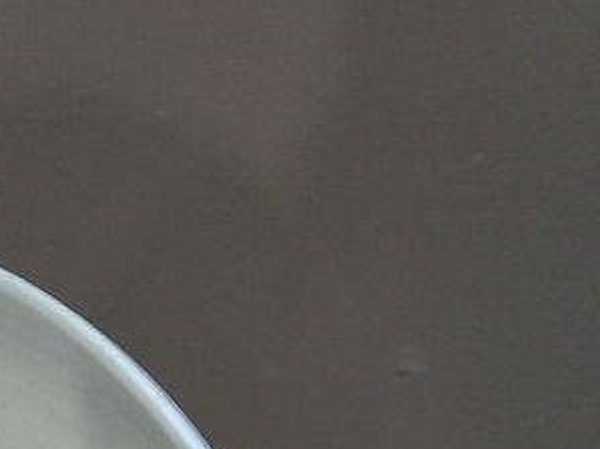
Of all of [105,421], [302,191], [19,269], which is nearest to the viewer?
[105,421]

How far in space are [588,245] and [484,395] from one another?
0.130 ft

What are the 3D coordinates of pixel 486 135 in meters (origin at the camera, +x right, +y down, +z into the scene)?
(0.041, -0.019, 0.210)

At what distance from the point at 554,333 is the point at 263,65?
9.2 centimetres

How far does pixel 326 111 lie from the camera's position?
22.1 cm

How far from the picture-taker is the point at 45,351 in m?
0.20

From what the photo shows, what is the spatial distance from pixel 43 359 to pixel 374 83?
98 mm

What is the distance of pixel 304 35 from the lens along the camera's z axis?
0.22 metres

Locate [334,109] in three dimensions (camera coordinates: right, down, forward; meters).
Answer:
(0.008, -0.027, 0.221)

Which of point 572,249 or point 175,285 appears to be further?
point 175,285

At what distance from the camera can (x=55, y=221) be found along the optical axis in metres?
0.24

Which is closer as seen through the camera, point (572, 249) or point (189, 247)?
point (572, 249)

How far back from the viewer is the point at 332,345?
21.8 cm

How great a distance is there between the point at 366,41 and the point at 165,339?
86mm

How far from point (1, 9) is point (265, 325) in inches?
4.37

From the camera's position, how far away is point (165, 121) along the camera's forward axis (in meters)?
0.23

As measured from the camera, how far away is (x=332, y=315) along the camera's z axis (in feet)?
0.71

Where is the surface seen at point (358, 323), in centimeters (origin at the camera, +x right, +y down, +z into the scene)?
(1.4, 2.3, 21.6)

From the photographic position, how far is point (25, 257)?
24.2cm

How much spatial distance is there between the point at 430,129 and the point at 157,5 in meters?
0.08

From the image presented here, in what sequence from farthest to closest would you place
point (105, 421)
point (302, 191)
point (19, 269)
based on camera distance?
point (19, 269)
point (302, 191)
point (105, 421)

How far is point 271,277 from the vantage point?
0.22 metres

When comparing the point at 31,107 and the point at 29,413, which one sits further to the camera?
the point at 31,107
